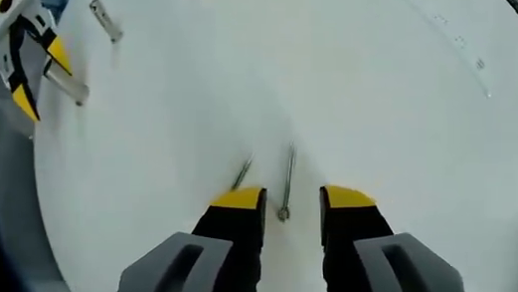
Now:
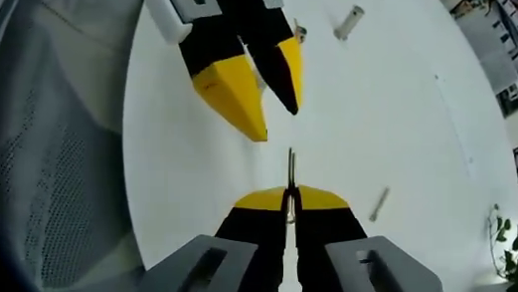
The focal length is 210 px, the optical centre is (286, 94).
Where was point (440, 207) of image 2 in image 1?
[434, 170]
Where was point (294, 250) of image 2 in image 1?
[124, 251]
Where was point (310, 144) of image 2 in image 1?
[124, 115]
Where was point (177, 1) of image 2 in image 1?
moved
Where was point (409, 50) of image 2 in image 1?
out of view
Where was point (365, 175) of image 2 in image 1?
[199, 144]
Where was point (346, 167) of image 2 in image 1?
[166, 136]
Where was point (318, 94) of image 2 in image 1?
[142, 53]
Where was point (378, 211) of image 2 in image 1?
hidden
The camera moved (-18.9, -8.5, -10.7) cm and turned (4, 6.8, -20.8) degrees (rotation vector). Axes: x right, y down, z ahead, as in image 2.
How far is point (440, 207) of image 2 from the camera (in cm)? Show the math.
Same point in image 1: (434, 170)
Lens distortion: too large to triangulate
Estimated depth ≈ 24.8 cm
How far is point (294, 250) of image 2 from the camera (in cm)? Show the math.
Same point in image 1: (124, 251)
Lens distortion: too large to triangulate
Estimated depth ≈ 17.4 cm
